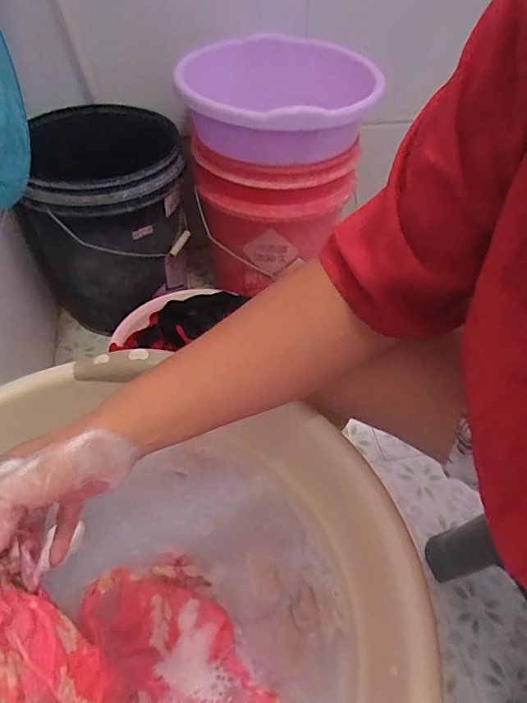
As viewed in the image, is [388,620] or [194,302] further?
[194,302]

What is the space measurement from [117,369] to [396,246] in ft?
0.90

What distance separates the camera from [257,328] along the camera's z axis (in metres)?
0.32

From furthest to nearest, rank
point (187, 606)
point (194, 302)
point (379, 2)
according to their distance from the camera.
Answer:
point (379, 2) > point (194, 302) > point (187, 606)

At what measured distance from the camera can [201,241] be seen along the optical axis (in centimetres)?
126.8

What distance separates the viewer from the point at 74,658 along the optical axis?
30.5 cm

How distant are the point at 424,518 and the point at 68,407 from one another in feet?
2.03

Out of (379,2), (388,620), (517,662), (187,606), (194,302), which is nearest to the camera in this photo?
(388,620)

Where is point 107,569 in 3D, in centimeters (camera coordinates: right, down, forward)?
(-13.6, 18.9, 41.1)

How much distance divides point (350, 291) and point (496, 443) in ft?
0.43

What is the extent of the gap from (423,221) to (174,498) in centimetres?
33.3

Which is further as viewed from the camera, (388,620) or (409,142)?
(388,620)

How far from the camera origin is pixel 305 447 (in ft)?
1.36

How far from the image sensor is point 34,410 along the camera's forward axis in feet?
1.36

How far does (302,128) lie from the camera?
73.3cm

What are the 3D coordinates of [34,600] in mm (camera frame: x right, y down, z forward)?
(-147, 160, 303)

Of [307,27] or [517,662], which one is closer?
[517,662]

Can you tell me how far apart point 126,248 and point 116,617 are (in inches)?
26.20

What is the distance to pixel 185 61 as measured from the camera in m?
0.81

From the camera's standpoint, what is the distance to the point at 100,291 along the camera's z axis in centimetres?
96.1

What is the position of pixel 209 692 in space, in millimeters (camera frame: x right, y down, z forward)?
(-40, 254, 353)

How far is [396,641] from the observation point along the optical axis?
0.31 metres

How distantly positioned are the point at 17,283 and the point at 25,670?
0.72m
